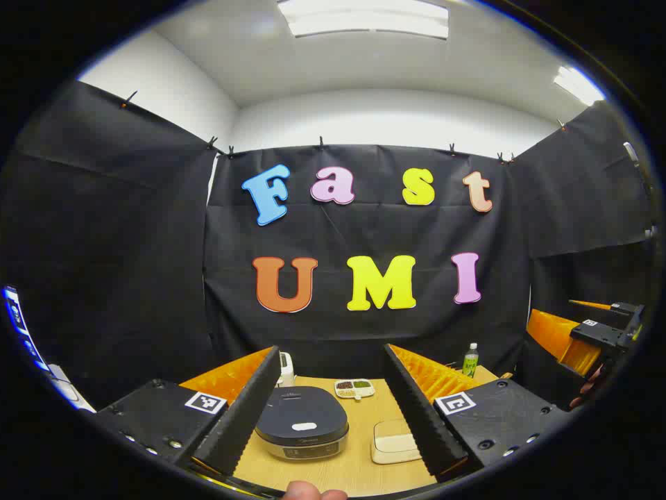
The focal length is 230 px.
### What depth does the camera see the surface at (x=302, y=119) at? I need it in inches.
67.0 in

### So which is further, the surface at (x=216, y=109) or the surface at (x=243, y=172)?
the surface at (x=216, y=109)

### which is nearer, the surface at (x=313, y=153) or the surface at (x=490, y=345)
the surface at (x=490, y=345)

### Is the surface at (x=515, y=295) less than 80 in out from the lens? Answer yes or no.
yes

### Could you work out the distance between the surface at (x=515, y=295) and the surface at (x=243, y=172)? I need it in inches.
64.8 in

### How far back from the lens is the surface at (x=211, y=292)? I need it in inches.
39.5 in

